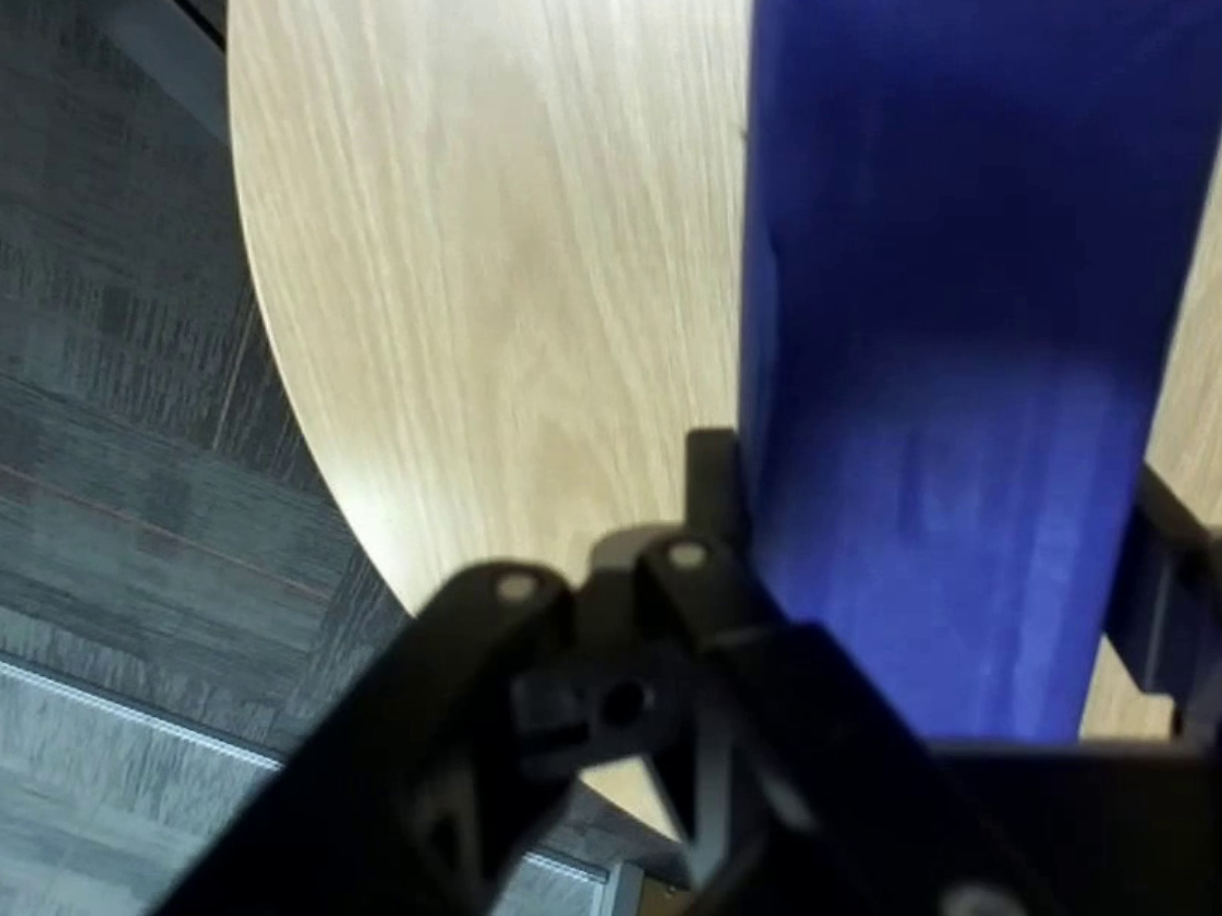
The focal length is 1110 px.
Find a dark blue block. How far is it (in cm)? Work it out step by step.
Location: (992, 210)
Endpoints: (743, 319), (1169, 337)
Size in pixels = √((1169 - 743)² + (337 - 319)²) = 426 px
Real size ≈ 4.9 cm
Distance from the camera = focal length × real size / size in pixels = 1110 × 4.9 / 426 = 12.8 cm
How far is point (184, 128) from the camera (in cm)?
123.9
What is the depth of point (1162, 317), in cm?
12.7
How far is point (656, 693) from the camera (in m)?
0.12
